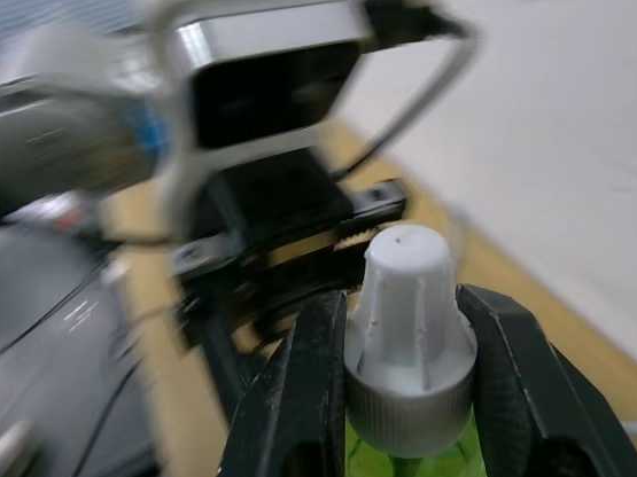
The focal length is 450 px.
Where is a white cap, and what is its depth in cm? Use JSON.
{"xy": [409, 341], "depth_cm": 7.7}
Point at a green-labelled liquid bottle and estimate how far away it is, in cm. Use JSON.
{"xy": [394, 411], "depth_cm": 7.8}
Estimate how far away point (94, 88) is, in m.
0.18
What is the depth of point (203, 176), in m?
0.14
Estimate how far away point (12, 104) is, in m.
0.17
